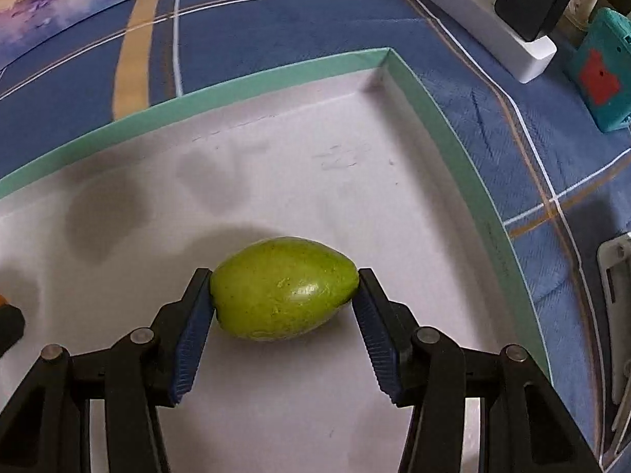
Planning a pinch grasp on the green mango seen at <275, 290>: how wide is it?
A. 15 mm
B. 34 mm
C. 10 mm
D. 23 mm
B
Figure out the length of the green mango seen at <275, 290>.
A. 51 mm
B. 28 mm
C. 92 mm
D. 165 mm
A
The white tray seen at <323, 151> or the green mango seen at <275, 290>: which one is nearer the camera?
A. the white tray
B. the green mango
B
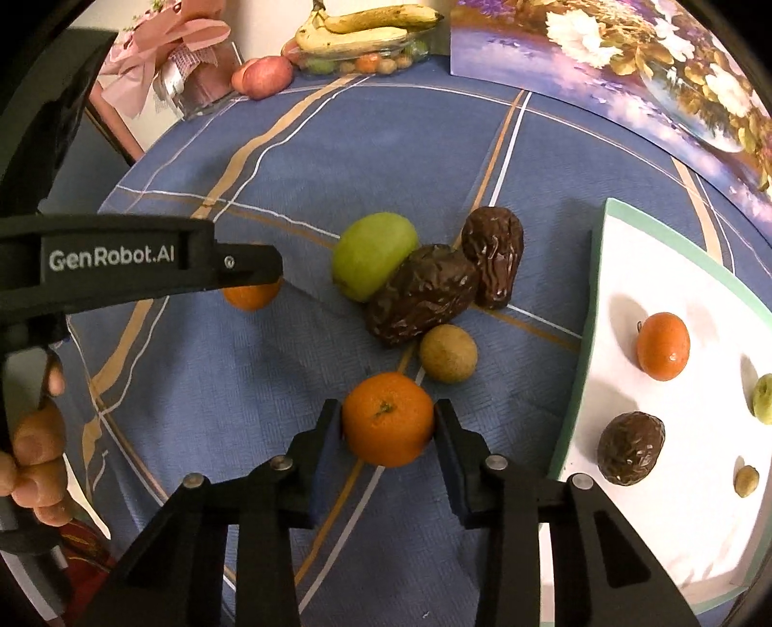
Planning a pinch grasp on the small tan nut-like fruit seen at <448, 349>: how wide is it?
A. 6 mm
B. 53 mm
C. 12 mm
D. 25 mm
D
The round orange seen at <387, 416> or the round green fruit seen at <371, 249>: which one is nearer the camera?
A. the round green fruit
B. the round orange
B
